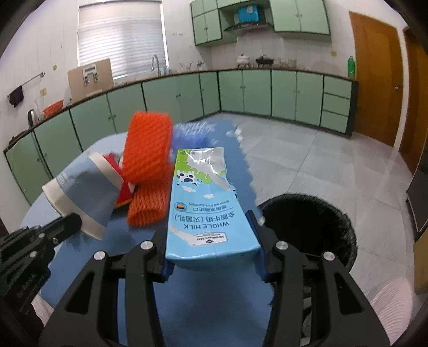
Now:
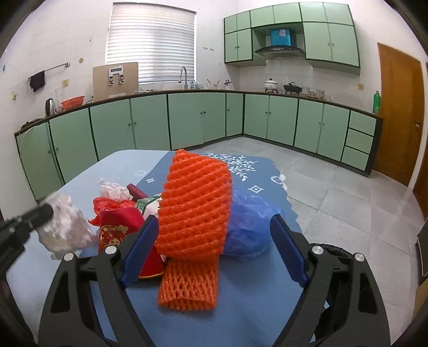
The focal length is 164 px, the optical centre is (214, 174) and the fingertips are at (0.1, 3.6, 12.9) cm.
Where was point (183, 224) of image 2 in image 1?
[137, 155]
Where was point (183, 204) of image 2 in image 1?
[139, 141]
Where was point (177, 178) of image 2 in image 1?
[134, 128]
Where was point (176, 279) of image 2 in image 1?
[138, 199]
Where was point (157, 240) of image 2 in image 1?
[124, 169]
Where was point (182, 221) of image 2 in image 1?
[137, 153]
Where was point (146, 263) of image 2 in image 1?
[119, 193]
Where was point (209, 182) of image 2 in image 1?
[154, 126]
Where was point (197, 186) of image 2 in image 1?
[147, 130]
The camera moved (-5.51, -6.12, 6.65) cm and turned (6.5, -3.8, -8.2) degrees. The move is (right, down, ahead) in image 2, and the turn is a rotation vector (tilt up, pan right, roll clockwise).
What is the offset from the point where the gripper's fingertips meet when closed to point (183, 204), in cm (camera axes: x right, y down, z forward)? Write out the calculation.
Same point in image 1: (139, 141)
Lens distortion: too large to triangulate
Depth ≈ 14.1 cm
Right of the camera = (x − centre x) × depth / focal length = (183 − 214) × 14.1 / 164 = -2.7 cm
Down from the camera = (y − centre y) × depth / focal length = (204 − 174) × 14.1 / 164 = 2.6 cm
Offset = (right, down, depth) − fingertips = (-2.7, 2.6, 14.1) − (0.1, 3.6, 12.9) = (-2.8, -1.0, 1.2) cm
Would closing now pinch that exact spot? maybe
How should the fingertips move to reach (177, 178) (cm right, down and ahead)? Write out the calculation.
Same point in image 1: (134, 128)
Lens distortion: too large to triangulate
Depth ≈ 15.2 cm
Right of the camera = (x − centre x) × depth / focal length = (177 − 214) × 15.2 / 164 = -3.4 cm
Down from the camera = (y − centre y) × depth / focal length = (178 − 174) × 15.2 / 164 = 0.4 cm
Offset = (right, down, depth) − fingertips = (-3.4, 0.4, 15.2) − (0.1, 3.6, 12.9) = (-3.5, -3.2, 2.3) cm
Would closing now pinch that exact spot? no
